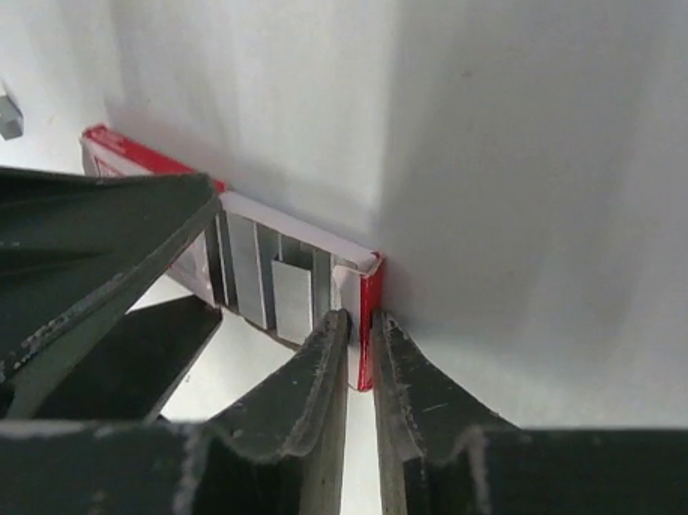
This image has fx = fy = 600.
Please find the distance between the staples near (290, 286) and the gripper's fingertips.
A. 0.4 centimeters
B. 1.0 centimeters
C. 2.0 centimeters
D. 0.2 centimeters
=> C. 2.0 centimeters
